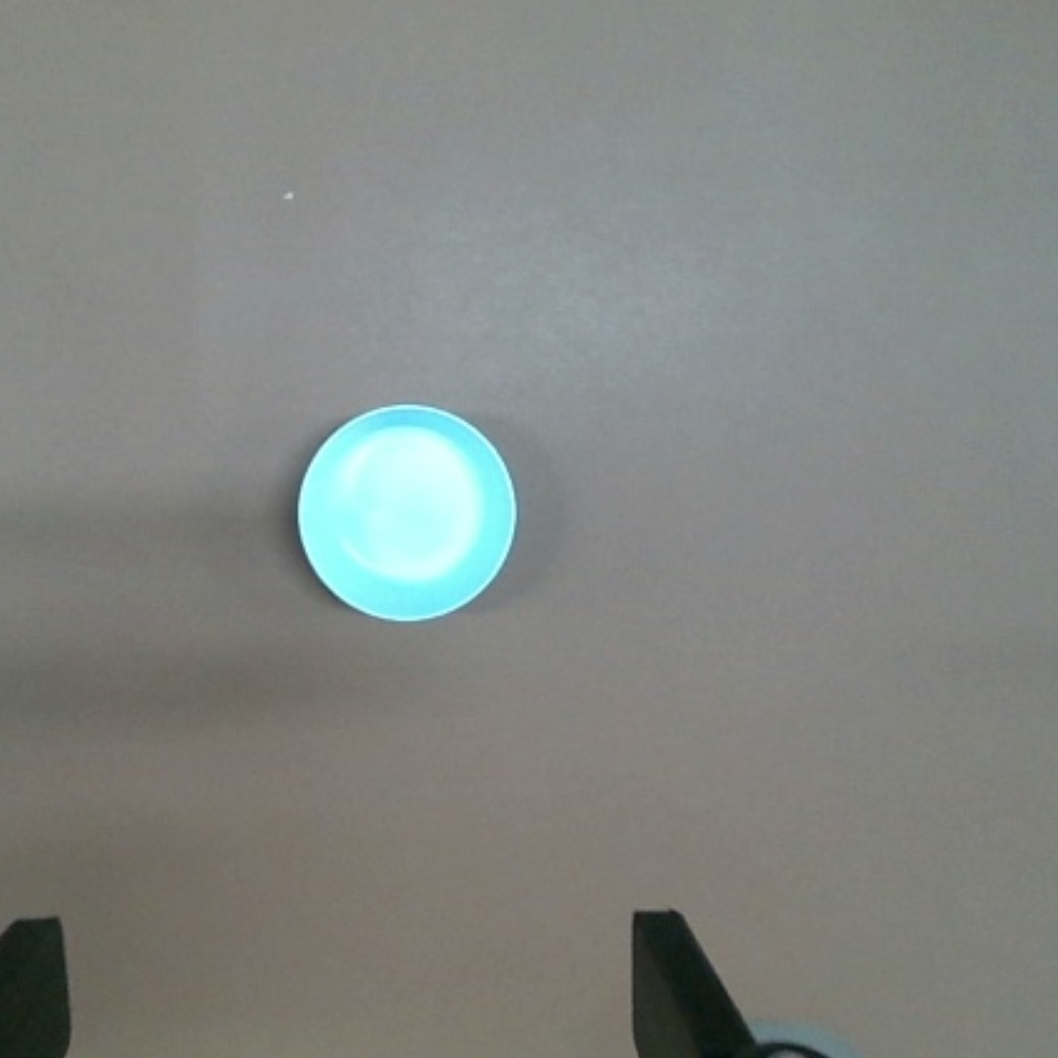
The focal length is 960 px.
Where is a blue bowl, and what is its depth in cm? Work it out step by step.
Position in the image: (403, 502)
Opposite edges: (299, 512), (515, 512)
Size in the image = 515 − 299 = 216 px
Real size ≈ 12.4 cm
Depth = focal length × real size ÷ size in the image = 960 × 12.4 ÷ 216 = 55.1 cm
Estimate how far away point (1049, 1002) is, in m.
0.642
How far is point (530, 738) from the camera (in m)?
0.601
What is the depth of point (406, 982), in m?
0.630
